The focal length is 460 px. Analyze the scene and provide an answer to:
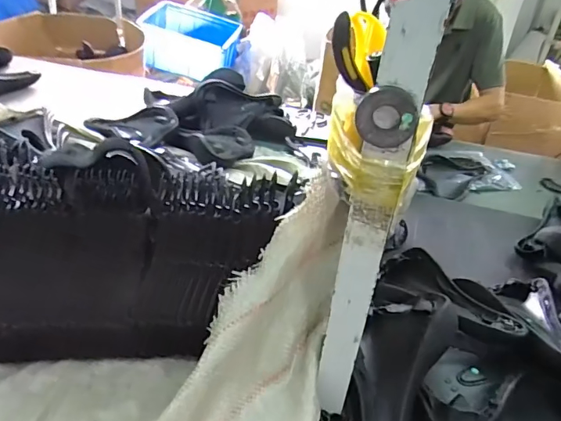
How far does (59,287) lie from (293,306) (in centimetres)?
29.1

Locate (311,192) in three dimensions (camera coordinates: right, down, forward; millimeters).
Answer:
(37, -21, 540)

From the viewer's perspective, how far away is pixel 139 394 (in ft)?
1.945

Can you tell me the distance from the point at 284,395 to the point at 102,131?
2.909 ft

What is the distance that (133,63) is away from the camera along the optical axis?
6.267 ft

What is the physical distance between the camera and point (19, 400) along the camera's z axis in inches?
22.28

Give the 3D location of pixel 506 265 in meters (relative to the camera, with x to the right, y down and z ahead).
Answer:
(0.439, 0.107, 0.866)

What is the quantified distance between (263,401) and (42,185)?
1.182 feet

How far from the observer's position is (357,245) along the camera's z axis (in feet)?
1.454

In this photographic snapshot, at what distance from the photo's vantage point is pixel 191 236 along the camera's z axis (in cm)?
58.5

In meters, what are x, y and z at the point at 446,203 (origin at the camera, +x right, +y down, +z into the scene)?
(0.384, -0.015, 1.040)

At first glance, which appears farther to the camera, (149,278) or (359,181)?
(149,278)

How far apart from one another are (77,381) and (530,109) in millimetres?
1748

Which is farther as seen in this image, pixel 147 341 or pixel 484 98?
pixel 484 98

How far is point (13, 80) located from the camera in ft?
4.534

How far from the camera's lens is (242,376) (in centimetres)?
53.6

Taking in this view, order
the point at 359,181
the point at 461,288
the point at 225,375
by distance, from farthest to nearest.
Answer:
the point at 461,288 > the point at 225,375 > the point at 359,181

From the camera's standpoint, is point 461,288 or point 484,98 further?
point 484,98

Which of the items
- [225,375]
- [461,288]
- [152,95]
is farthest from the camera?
[152,95]

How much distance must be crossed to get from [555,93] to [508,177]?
3.897 ft

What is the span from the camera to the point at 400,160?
1.266 feet

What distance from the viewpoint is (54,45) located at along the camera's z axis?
7.650 ft

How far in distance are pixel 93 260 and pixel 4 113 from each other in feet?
2.323
